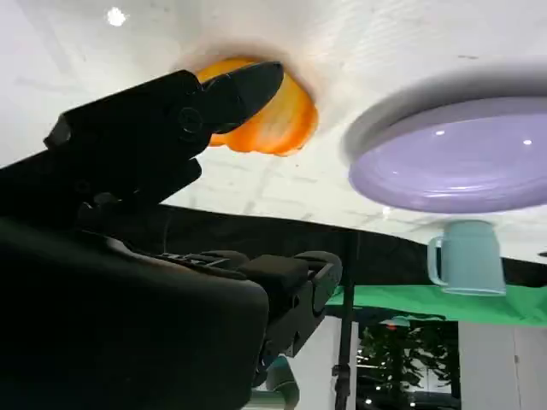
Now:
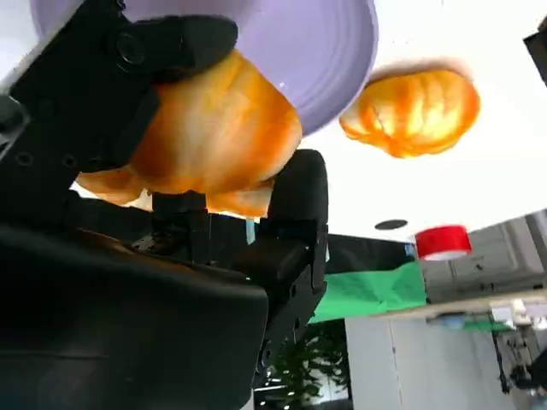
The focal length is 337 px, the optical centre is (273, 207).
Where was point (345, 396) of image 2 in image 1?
[448, 392]
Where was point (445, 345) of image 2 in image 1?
out of view
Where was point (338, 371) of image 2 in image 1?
[442, 366]
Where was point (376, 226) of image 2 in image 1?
[540, 254]
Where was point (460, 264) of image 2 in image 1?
out of view
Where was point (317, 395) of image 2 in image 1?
[417, 385]
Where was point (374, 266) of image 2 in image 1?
[520, 281]
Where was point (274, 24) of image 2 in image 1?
[522, 141]
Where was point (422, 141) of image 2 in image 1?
out of view
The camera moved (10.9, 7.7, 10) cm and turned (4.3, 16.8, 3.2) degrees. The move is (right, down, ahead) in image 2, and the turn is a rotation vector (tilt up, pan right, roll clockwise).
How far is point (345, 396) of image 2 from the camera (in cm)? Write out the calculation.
Match in image 1: (448, 392)
Lens distortion: small
With the camera's turn undone = (448, 392) rotated by (-4.3, -16.8, -3.2) degrees = (351, 398)
Shift in x = 351 - 345 = 6 px, too small to triangulate
Depth by eye ~ 398.5 cm
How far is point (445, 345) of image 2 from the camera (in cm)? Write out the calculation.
Match in image 1: out of view, so can't triangulate
Depth by eye ~ 240.3 cm
